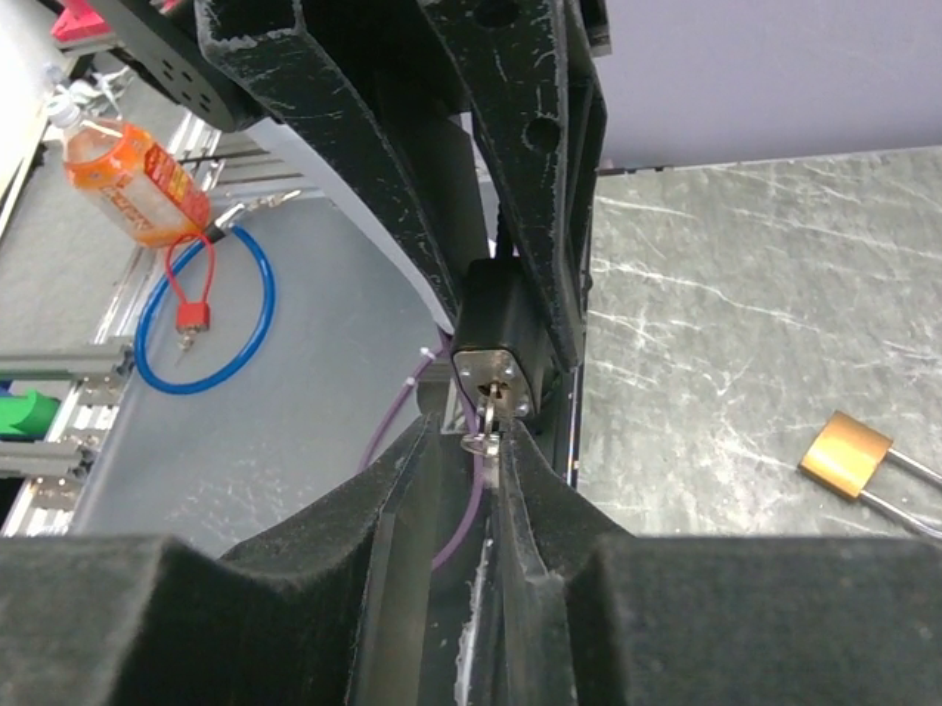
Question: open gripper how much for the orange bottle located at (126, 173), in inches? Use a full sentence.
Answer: Width-wise, the orange bottle located at (126, 173) comes in at 3.8in.

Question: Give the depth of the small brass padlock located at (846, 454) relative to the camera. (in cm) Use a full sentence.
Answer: The camera is separated from the small brass padlock located at (846, 454) by 47.9cm.

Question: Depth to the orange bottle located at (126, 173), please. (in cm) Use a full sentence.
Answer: The depth of the orange bottle located at (126, 173) is 69.2cm.

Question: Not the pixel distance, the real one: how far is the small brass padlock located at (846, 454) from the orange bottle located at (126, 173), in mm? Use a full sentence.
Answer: The orange bottle located at (126, 173) lies at a distance from the small brass padlock located at (846, 454) of about 748mm.

